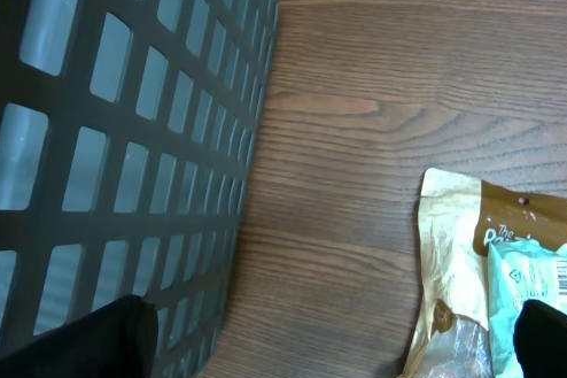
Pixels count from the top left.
**Question:** Range to the snack pouch at (476, 214)?
**Answer:** 27.2 cm

**Question:** is the snack pouch at (476, 214) on the gripper's right side
**Answer:** yep

